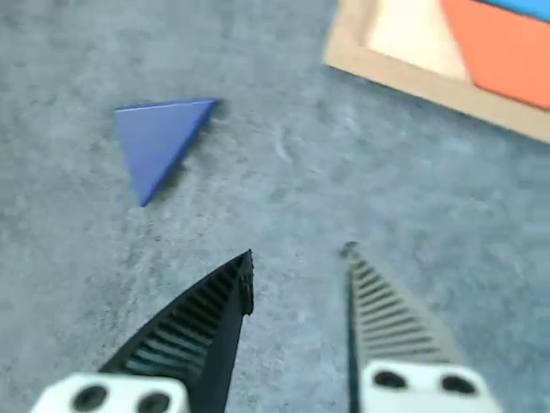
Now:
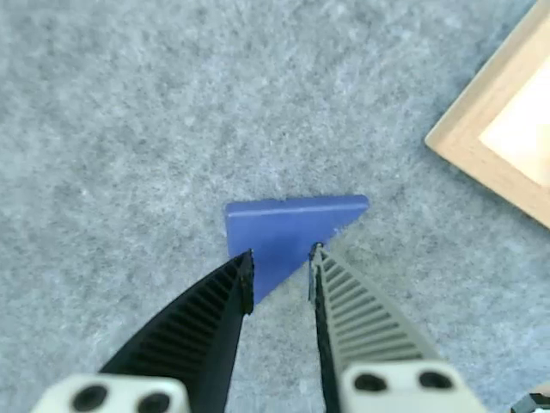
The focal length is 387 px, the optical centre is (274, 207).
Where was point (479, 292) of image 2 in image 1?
[449, 206]
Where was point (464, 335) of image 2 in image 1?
[455, 259]
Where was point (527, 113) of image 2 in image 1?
[409, 17]
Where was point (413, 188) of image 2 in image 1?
[337, 106]
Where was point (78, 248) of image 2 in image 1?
[113, 190]
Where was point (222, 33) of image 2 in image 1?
[161, 19]
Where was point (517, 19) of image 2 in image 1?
out of view
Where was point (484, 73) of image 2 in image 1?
out of view
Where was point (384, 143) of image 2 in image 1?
[297, 72]
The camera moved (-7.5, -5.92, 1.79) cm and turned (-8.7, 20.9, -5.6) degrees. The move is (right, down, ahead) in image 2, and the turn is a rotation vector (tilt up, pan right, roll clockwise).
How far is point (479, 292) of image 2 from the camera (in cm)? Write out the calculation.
Same point in image 1: (449, 206)
Lens distortion: small
Without the rotation = (449, 206) rotated by (8.7, -20.9, 5.6) degrees = (300, 158)
Shift in x = 300 - 479 = -179 px
Pixels from centre = 300 - 274 = 26 px
Depth = (focal length * move right - pixels from centre * move ahead) / shift = (387 * (-7.5) - 26 * 1.79) / (-179) = (-2902.5 - 46.54) / (-179) = -2949.04 / (-179) = 16.5 cm
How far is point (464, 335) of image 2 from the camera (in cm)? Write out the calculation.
Same point in image 1: (455, 259)
Lens distortion: small
Without the rotation = (455, 259) rotated by (8.7, -20.9, 5.6) degrees = (299, 207)
Shift in x = 299 - 464 = -165 px
Pixels from centre = 299 - 274 = 25 px
Depth = (focal length * move right - pixels from centre * move ahead) / shift = (387 * (-7.5) - 25 * 1.79) / (-165) = (-2902.5 - 44.75) / (-165) = -2947.25 / (-165) = 17.9 cm
